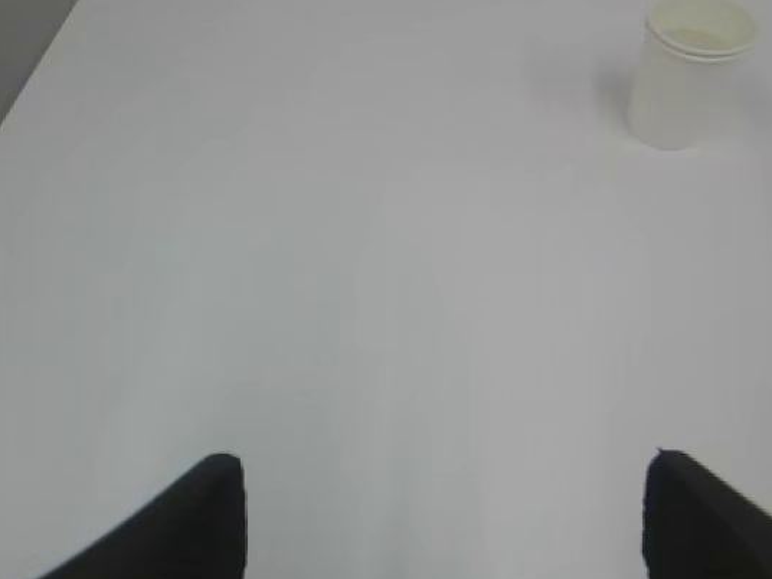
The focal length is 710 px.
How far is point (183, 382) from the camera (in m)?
0.383
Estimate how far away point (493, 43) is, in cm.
58.0
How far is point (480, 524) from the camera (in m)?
0.346
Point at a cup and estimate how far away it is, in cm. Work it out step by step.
Pixel: (696, 41)
Opposite edges: (643, 46), (722, 91)
Apparent span = sqrt((722 - 643)^2 + (91 - 46)^2) = 91 px
Physical span ≈ 6.1 cm
Distance = focal length * physical span / apparent span = 710 * 6.1 / 91 = 47.6 cm
